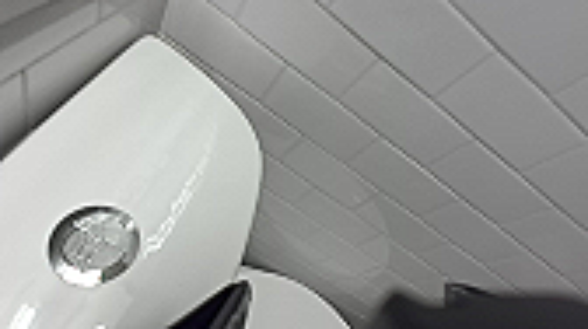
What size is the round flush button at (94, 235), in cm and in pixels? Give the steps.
Real size ~ 6.0 cm
Edge pixels: (94, 208), (94, 285)
Size in pixels = 285 - 208 = 77 px
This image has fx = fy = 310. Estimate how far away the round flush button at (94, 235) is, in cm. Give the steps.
Depth = focal length * real size / size in pixels = 310 * 6.0 / 77 = 24.2 cm
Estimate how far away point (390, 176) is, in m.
0.467
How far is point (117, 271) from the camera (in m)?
0.240
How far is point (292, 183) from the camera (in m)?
0.550
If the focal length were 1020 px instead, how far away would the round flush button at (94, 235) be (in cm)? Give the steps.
Depth = focal length * real size / size in pixels = 1020 * 6.0 / 77 = 79.5 cm
